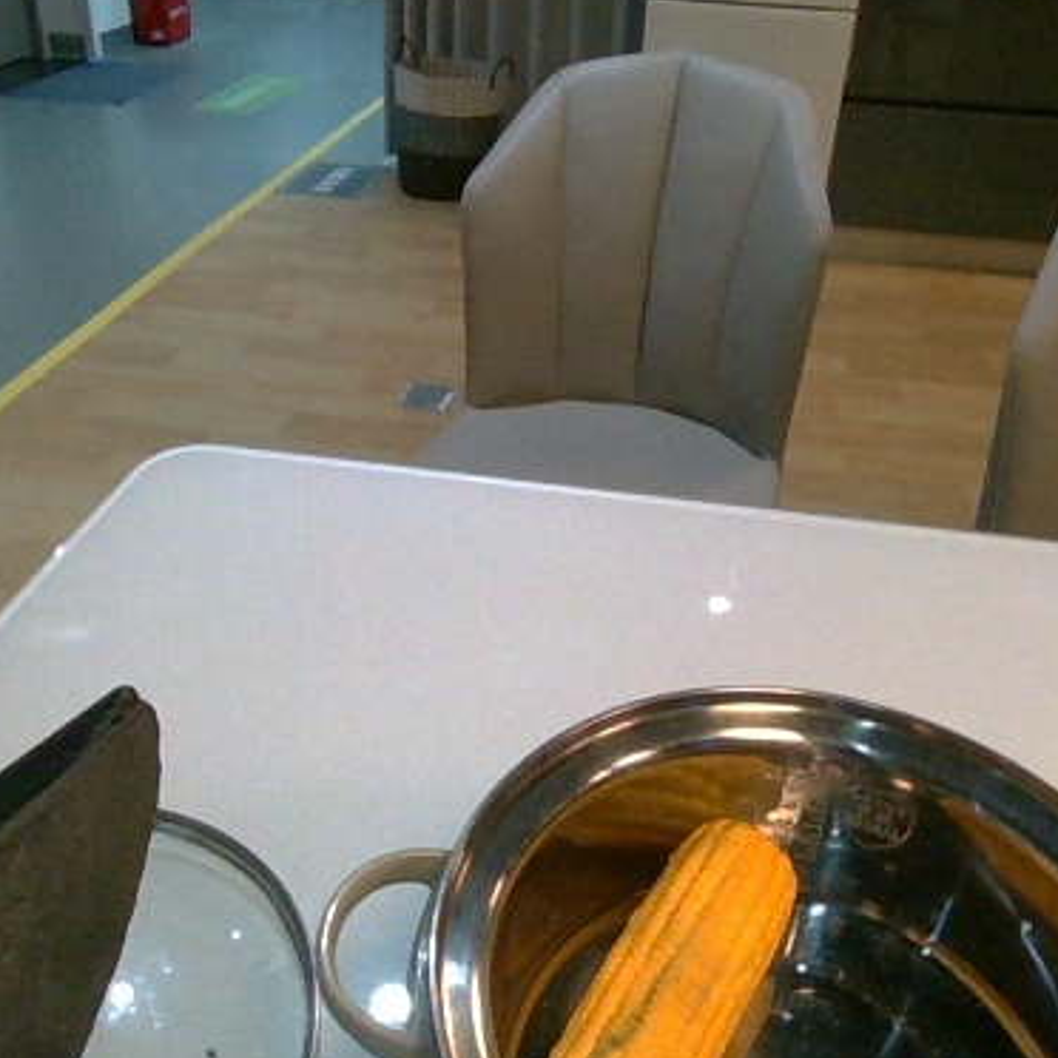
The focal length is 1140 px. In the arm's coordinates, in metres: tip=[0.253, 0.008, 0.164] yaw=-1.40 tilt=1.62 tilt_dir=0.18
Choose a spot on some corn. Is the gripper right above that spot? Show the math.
Corn: pixel (649, 1030)
Spot straight below the gripper: below the image
Gap right in the image ≈ 0.040 m
Gap up in the image ≈ 0.162 m
Image right, in the arm's axes = (cos(yaw), sin(yaw)) = (cos(-1.40), sin(-1.40)) = (0.170, -0.985)
Image up, in the arm's axes = (-sin(yaw), cos(yaw)) = (0.985, 0.170)
Move = gap right × image right + gap up × image up = 0.040 × (0.170, -0.985) + 0.162 × (0.985, 0.170) = (0.166, -0.012) m
Goal = tip + move = (0.253, 0.008) + (0.166, -0.012) = (0.419, -0.004) m
Length of the move = √(0.166² + (-0.012)²) = 0.166 m
Lined up (within 0.02 m)? 0.166 ≥ 0.02, so no
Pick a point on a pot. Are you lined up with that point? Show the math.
Pot: pixel (954, 1011)
Spot straight below the gripper: below the image
Gap right in the image ≈ 0.154 m
Gap up in the image ≈ 0.194 m
Image right, in the arm's axes = (cos(yaw), sin(yaw)) = (cos(-1.40), sin(-1.40)) = (0.170, -0.985)
Image up, in the arm's axes = (-sin(yaw), cos(yaw)) = (0.985, 0.170)
Move = gap right × image right + gap up × image up = 0.154 × (0.170, -0.985) + 0.194 × (0.985, 0.170) = (0.217, -0.119) m
Goal = tip + move = (0.253, 0.008) + (0.217, -0.119) = (0.470, -0.111) m
Length of the move = √(0.217² + (-0.119)²) = 0.247 m
Lined up (within 0.02 m)? 0.247 ≥ 0.02, so no
